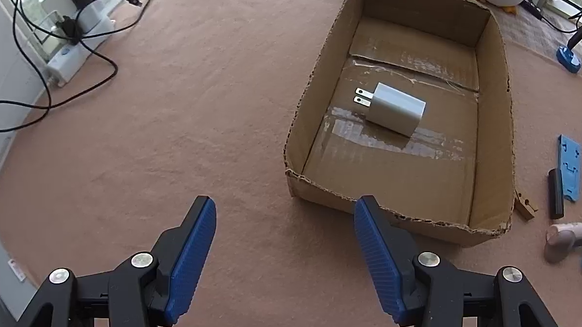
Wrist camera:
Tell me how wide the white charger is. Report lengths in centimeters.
3.5 cm

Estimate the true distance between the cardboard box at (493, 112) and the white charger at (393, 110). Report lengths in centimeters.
10.3 cm

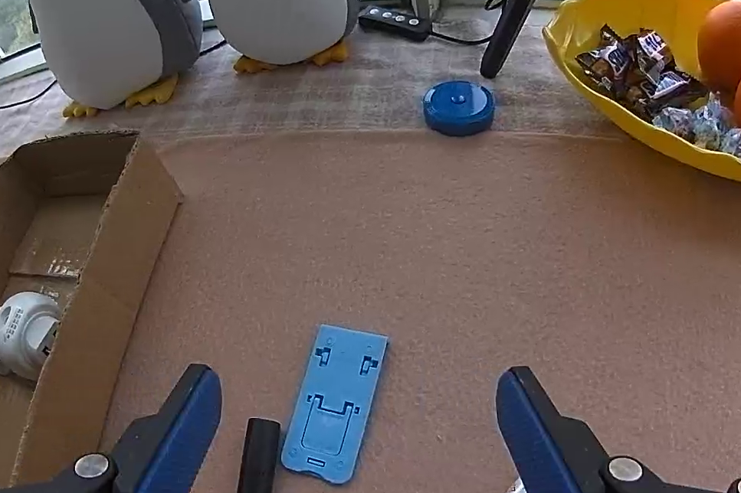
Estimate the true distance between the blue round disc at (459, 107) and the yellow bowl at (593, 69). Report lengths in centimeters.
9.8 cm

